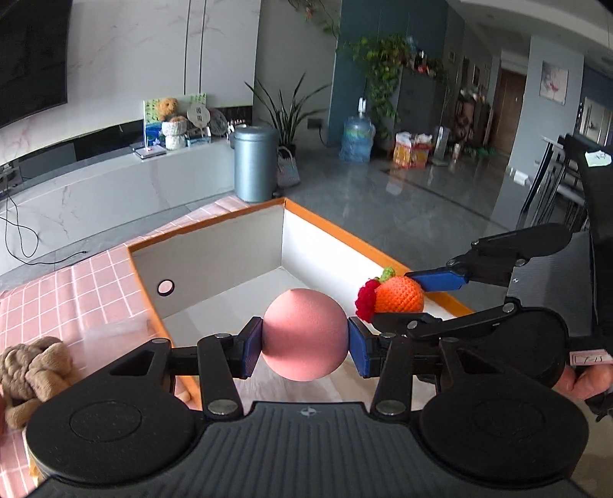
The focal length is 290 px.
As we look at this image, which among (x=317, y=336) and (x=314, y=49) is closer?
(x=317, y=336)

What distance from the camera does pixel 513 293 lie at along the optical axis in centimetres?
12.9

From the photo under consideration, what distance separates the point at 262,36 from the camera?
1480mm

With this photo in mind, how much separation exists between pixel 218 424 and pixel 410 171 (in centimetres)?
270.8

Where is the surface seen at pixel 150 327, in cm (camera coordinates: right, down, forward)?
(-19.6, 8.9, 30.9)

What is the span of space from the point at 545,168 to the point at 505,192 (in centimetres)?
64.3

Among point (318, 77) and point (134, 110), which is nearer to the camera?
point (134, 110)

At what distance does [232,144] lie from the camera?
1.47 m

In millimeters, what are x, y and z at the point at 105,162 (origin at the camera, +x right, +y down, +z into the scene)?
(-1099, -508, 1204)

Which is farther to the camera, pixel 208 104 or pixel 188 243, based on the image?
pixel 208 104

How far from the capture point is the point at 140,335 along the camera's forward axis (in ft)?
0.97

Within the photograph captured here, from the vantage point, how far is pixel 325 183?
1902 mm

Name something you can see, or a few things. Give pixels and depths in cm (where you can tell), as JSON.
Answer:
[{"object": "grey trash can", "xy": [254, 164], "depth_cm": 146.6}, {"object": "orange-rimmed white box", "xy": [214, 263], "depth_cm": 34.3}, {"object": "fruit", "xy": [398, 297], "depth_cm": 19.7}, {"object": "pink checked cloth", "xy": [56, 302]}, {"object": "brown plush toy", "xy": [35, 364]}, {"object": "pink foam ball", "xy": [305, 338], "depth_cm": 12.3}]

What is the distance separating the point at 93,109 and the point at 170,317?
147.6 cm

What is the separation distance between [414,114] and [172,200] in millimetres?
2408

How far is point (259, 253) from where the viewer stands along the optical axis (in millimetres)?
390

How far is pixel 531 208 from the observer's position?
7.072 feet

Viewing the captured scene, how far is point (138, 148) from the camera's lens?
1.36 meters
